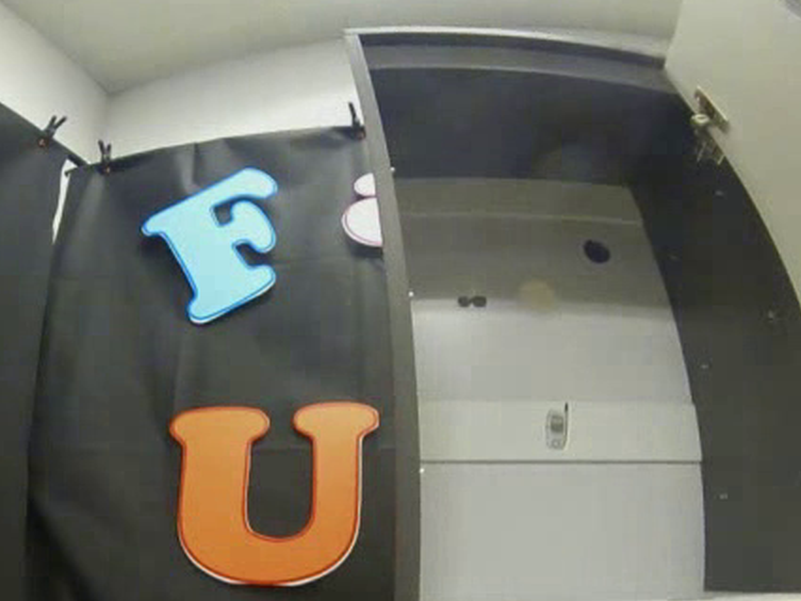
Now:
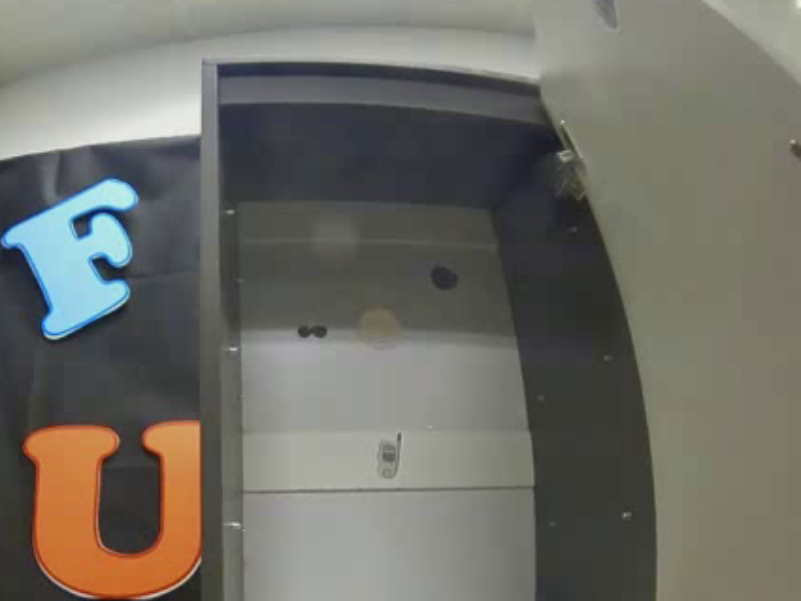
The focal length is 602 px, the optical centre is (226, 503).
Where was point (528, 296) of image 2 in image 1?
[679, 269]
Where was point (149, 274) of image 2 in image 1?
[293, 259]
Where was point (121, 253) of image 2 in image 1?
[265, 239]
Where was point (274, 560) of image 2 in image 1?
[443, 533]
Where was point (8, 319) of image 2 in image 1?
[152, 304]
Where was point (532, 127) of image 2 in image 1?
[666, 95]
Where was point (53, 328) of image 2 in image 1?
[199, 313]
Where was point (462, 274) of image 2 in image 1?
[613, 248]
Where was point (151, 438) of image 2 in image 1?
[302, 419]
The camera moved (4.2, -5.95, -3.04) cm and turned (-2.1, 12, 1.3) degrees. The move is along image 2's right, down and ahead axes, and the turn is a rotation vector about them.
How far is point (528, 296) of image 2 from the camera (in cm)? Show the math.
Match in image 1: (679, 269)
Lens distortion: too large to triangulate
Estimated depth: about 61.5 cm
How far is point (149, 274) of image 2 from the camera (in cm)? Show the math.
Match in image 1: (293, 259)
Lens distortion: too large to triangulate
Estimated depth: about 95.6 cm
